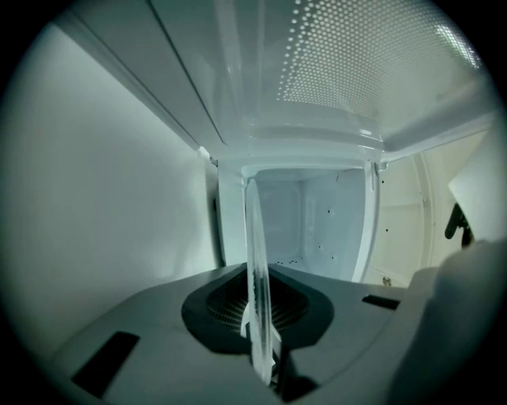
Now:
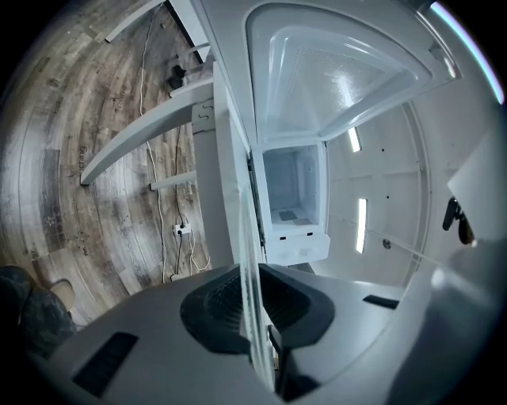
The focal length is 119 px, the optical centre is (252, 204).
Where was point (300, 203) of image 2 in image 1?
[305, 259]
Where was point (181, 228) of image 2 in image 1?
hidden
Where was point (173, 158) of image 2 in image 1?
hidden
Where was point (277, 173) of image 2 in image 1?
[274, 211]
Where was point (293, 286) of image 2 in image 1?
on the gripper
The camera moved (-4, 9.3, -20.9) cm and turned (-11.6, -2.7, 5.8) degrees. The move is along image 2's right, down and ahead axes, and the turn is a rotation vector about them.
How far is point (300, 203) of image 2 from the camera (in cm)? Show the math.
In image 1: (305, 259)
Lens distortion: too large to triangulate
Estimated depth ~ 59.9 cm
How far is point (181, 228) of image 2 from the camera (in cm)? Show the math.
In image 1: hidden, so can't triangulate
Estimated depth ~ 95.9 cm
